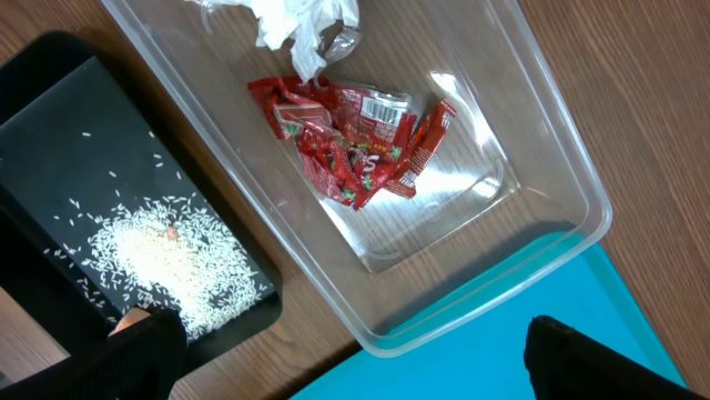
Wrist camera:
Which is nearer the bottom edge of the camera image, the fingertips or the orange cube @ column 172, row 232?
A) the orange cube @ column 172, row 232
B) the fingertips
B) the fingertips
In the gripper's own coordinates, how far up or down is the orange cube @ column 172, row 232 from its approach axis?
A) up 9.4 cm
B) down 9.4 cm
B) down 9.4 cm
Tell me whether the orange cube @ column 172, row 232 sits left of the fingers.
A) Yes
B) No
A) Yes
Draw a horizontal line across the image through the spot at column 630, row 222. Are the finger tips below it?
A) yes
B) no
A) yes
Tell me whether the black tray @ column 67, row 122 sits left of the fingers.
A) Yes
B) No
A) Yes
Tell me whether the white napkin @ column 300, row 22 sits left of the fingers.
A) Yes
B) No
A) Yes
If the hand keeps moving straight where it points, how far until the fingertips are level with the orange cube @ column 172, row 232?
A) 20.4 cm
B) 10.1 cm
A) 20.4 cm
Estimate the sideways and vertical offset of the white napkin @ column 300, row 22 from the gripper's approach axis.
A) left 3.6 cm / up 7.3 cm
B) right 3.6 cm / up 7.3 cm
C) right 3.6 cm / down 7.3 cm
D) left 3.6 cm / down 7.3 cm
A) left 3.6 cm / up 7.3 cm
